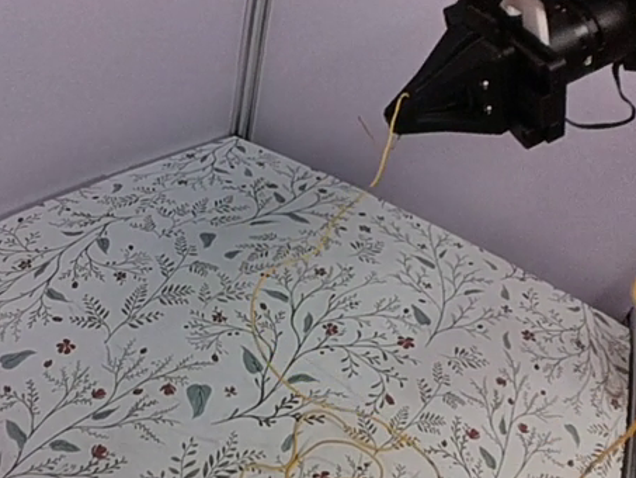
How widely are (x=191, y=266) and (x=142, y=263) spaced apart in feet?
0.171

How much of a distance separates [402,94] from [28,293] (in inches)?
14.71

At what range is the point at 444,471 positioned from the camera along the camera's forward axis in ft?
1.095

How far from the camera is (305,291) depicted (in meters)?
0.491

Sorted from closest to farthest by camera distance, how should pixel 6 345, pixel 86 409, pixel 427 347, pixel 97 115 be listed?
pixel 86 409, pixel 6 345, pixel 427 347, pixel 97 115

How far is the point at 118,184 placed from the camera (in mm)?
604

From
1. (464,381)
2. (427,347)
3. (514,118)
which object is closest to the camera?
(514,118)

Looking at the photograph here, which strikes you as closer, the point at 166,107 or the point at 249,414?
the point at 249,414

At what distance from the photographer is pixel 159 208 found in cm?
57.2

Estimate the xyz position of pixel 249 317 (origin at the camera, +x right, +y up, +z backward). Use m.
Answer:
(-0.064, -0.073, -0.442)

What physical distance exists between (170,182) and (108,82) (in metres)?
0.165

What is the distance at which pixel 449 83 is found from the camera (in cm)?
26.9

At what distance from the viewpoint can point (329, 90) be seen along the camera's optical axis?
762 mm

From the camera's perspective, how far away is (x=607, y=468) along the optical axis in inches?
14.02

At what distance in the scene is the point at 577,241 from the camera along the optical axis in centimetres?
63.1

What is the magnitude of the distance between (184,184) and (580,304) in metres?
0.566

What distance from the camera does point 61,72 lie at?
51.1 centimetres

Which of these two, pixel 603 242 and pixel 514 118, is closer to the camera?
pixel 514 118

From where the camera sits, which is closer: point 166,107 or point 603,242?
point 603,242

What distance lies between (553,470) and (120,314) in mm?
413

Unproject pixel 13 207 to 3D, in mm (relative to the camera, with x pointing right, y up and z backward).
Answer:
(-388, 46, -528)

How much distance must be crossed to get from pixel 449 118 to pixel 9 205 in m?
0.527

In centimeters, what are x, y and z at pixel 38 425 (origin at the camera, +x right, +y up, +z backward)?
(-20.3, -13.4, -28.9)
